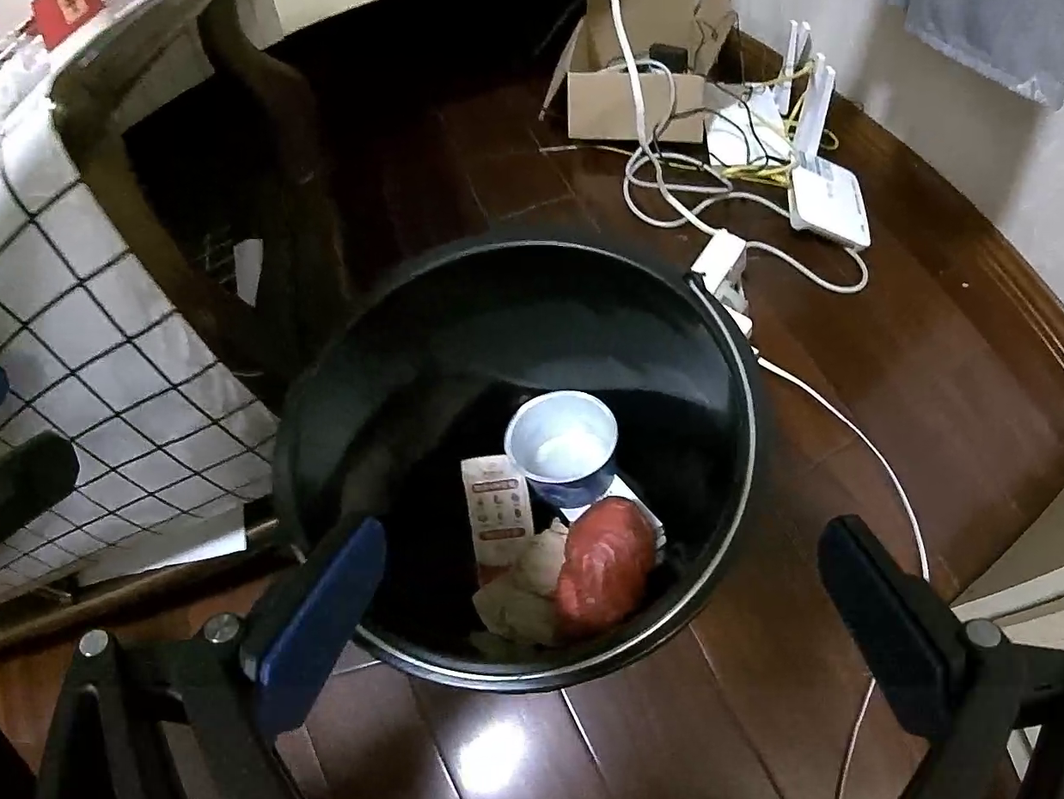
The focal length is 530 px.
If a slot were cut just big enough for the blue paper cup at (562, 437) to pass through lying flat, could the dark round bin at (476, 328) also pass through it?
No.
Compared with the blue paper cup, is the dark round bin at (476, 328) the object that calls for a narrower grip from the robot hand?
No.
